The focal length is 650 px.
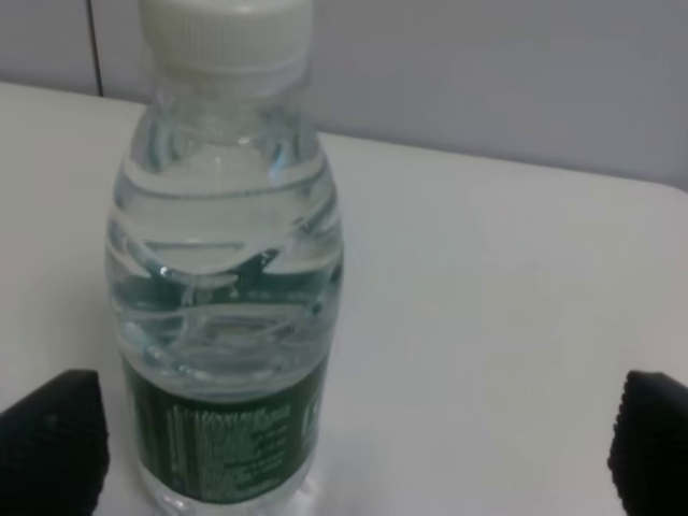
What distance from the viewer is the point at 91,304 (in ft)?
0.993

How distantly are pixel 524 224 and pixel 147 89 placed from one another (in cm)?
25.6

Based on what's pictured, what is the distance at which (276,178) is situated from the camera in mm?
392

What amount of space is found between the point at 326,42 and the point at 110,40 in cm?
13.4

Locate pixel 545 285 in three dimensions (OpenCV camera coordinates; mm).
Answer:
(111, 13, 352)

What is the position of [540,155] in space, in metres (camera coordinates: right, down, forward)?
(0.135, -0.072, 0.442)

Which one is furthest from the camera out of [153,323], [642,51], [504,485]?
[642,51]

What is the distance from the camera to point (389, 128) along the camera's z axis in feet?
1.426

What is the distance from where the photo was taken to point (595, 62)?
1.285ft

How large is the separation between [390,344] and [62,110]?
0.901 ft

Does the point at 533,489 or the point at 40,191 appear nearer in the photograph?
the point at 533,489

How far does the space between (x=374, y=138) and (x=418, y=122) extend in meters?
0.032

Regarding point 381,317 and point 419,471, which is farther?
point 381,317

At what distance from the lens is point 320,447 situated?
258mm

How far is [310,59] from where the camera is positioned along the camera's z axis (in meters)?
0.404

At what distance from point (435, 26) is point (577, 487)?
0.861ft

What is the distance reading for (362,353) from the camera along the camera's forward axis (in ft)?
0.981

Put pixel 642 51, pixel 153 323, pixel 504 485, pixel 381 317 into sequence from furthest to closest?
pixel 642 51
pixel 381 317
pixel 504 485
pixel 153 323

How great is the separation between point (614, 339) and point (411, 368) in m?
0.109

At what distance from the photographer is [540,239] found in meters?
0.385

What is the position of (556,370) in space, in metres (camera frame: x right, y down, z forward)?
(0.101, 0.051, 0.305)

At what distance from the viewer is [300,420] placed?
0.626ft

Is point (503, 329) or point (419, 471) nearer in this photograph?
point (419, 471)
